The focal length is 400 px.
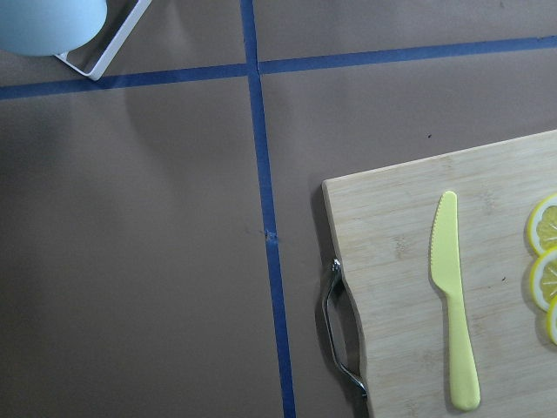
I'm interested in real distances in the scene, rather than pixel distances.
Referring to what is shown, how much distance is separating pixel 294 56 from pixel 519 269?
0.805ft

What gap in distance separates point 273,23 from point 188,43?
0.069m

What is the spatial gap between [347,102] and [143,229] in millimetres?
190

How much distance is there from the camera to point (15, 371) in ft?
1.033

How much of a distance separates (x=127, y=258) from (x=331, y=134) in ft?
0.617

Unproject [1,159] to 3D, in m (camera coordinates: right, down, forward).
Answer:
(-0.214, -0.040, 0.311)

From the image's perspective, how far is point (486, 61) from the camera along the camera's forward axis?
0.326m

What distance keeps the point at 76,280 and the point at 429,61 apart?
0.329m

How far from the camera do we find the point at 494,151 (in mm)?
318

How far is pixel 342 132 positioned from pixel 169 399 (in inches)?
9.99

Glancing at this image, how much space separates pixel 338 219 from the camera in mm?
312

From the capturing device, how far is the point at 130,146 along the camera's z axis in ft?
1.036

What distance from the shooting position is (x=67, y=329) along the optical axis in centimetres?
31.7

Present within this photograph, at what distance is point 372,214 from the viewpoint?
31.3cm

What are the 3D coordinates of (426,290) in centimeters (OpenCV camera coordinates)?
(11.5, 6.2, 31.7)

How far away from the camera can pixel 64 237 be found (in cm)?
31.5

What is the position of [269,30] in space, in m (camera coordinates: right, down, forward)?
(-0.008, -0.142, 0.318)

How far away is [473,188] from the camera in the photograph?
31.7 cm
